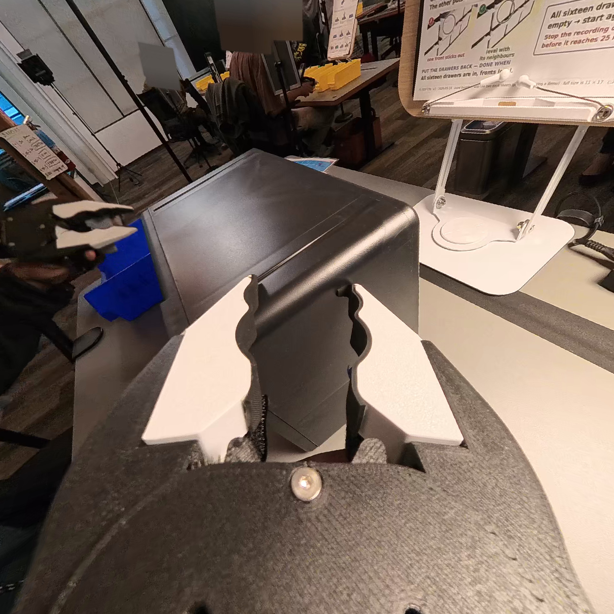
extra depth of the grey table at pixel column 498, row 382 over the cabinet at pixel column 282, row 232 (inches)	3.6
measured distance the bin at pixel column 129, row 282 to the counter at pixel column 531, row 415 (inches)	24.7
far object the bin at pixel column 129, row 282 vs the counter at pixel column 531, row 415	bin
